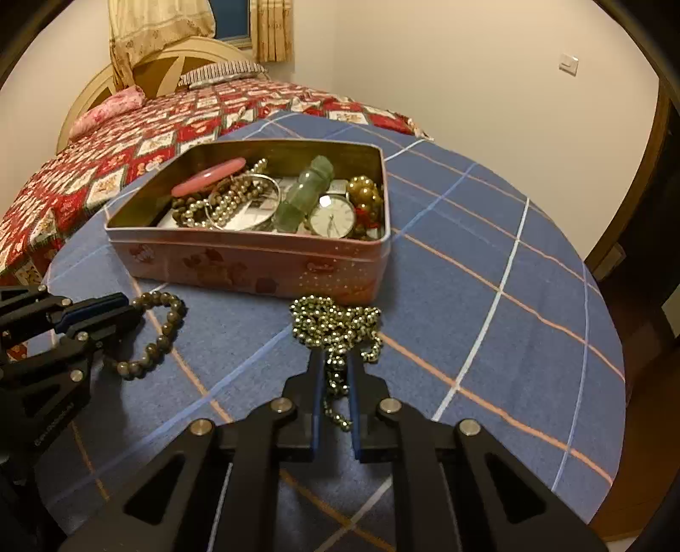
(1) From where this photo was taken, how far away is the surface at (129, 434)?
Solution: In this image, the depth of the surface at (129, 434) is roughly 9.2 centimeters.
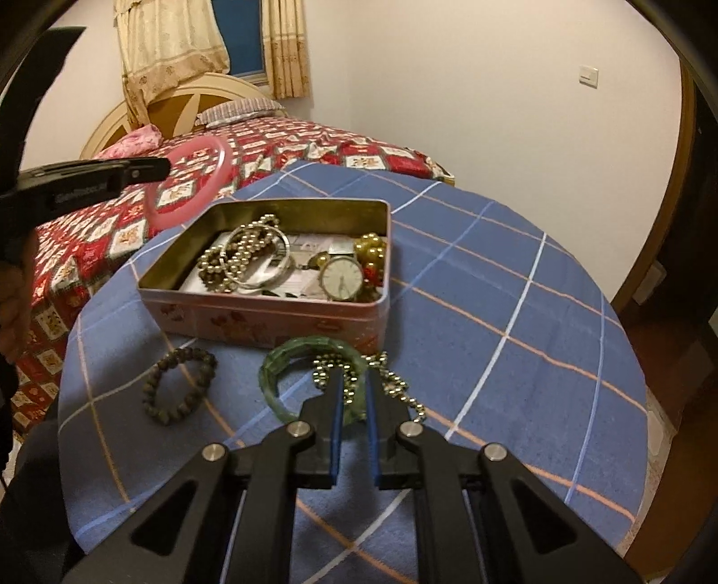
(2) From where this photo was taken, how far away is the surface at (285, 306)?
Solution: In this image, the depth of the surface at (285, 306) is roughly 15.9 centimeters.
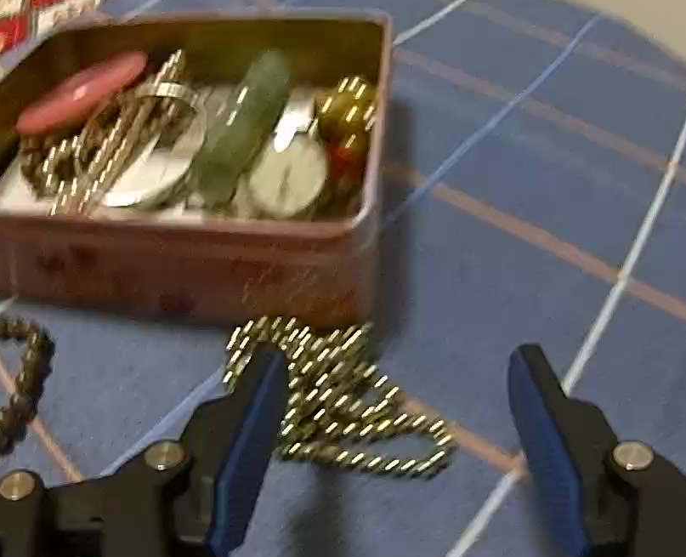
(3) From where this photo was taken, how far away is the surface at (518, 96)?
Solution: In this image, the depth of the surface at (518, 96) is roughly 26.5 centimeters.
